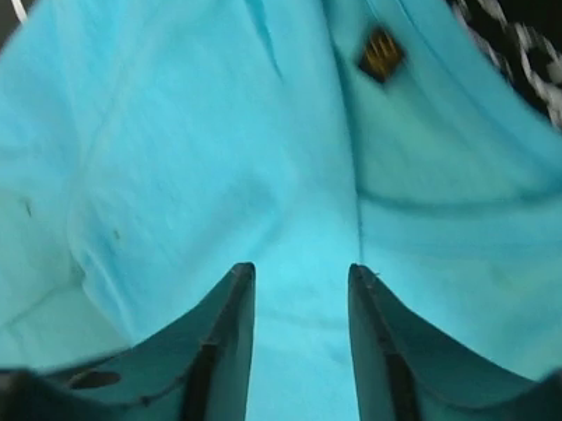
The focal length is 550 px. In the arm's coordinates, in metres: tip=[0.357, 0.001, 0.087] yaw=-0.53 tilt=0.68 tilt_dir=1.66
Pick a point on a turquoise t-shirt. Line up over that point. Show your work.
Turquoise t-shirt: at (178, 123)
Where the gripper would land: (381, 199)
Gap right in the image ~ -0.084 m
Gap up in the image ~ 0.025 m
Image right, in the arm's axes = (cos(yaw), sin(yaw)) = (cos(-0.53), sin(-0.53)) = (0.863, -0.506)
Image up, in the arm's axes = (-sin(yaw), cos(yaw)) = (0.506, 0.863)
Move = gap right * image right + gap up * image up = -0.084 * (0.863, -0.506) + 0.025 * (0.506, 0.863) = (-0.060, 0.064) m
Goal = tip + move = (0.357, 0.001) + (-0.060, 0.064) = (0.297, 0.065) m
Distance to move = sqrt((-0.060)**2 + 0.064**2) = 0.088 m
Lined up to begin with (within 0.02 m)? 0.088 >= 0.02, so no
